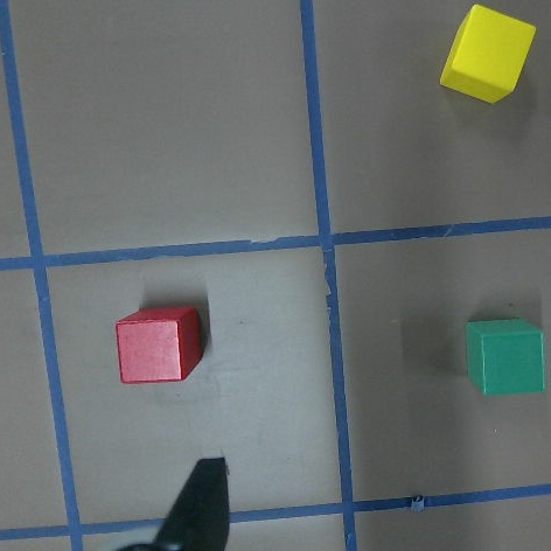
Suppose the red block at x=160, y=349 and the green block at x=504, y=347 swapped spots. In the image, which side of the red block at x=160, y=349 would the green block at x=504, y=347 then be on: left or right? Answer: Left
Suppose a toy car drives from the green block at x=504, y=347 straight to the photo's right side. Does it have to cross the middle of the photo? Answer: No
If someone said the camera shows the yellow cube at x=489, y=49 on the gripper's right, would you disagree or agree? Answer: Agree
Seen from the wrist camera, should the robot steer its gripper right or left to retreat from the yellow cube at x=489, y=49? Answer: Left
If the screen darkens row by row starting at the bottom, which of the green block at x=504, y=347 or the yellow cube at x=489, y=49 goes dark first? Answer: The green block
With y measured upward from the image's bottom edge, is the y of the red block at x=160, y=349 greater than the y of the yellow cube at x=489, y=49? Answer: No
